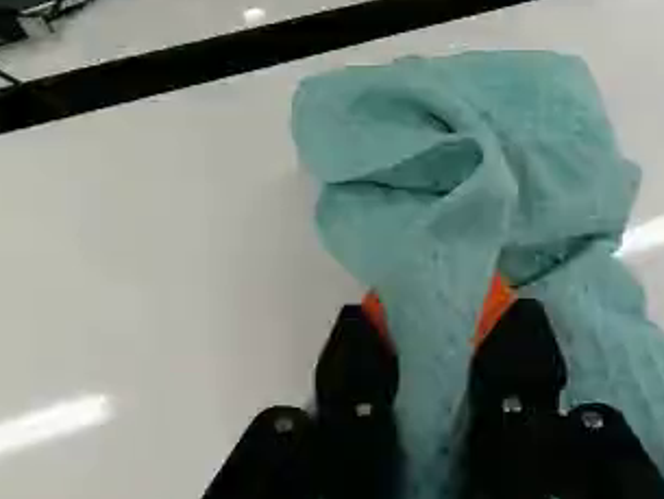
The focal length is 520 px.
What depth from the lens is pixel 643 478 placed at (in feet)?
0.338

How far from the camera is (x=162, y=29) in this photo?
0.981 ft

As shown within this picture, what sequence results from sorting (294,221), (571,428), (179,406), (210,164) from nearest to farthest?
(571,428)
(179,406)
(294,221)
(210,164)

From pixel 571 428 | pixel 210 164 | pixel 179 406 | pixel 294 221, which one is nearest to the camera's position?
pixel 571 428

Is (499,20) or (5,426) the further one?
(499,20)

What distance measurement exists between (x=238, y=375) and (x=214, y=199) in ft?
0.267

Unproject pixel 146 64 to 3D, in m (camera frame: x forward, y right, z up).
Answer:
(0.293, -0.097, 0.100)

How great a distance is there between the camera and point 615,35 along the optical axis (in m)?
0.252

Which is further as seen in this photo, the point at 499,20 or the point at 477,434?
the point at 499,20

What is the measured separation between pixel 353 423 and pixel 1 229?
20.8 centimetres

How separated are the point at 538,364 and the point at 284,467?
0.063m

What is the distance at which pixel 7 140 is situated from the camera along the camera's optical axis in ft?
0.930

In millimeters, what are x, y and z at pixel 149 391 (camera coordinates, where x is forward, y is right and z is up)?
(213, -65, -51)

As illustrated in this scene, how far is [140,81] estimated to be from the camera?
0.975 feet

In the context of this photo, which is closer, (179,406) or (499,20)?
(179,406)

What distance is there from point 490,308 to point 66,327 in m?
0.173

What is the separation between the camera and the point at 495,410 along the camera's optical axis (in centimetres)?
12.1

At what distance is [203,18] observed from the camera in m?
0.299

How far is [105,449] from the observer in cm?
20.6

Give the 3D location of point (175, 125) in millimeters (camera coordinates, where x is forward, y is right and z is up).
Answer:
(272, -76, 63)

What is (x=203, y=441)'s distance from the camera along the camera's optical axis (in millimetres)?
201

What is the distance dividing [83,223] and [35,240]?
0.066 ft

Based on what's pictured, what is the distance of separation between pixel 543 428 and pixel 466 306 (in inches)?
1.30
